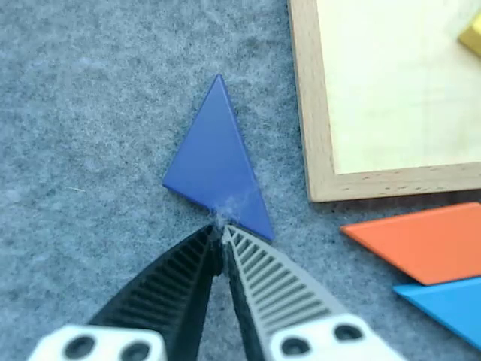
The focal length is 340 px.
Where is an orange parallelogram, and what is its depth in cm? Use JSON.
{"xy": [421, 241], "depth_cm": 11.3}
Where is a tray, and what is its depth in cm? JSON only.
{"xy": [316, 151], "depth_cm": 12.2}
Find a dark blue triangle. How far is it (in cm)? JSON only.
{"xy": [213, 162], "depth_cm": 12.2}
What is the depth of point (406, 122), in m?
0.124
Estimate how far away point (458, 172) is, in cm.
11.8
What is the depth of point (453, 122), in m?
0.123
